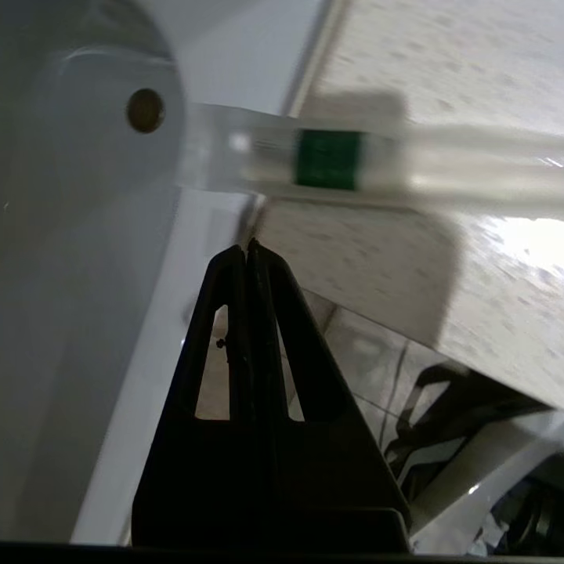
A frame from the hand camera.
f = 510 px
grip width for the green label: 2.7 cm
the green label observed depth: 22.7 cm
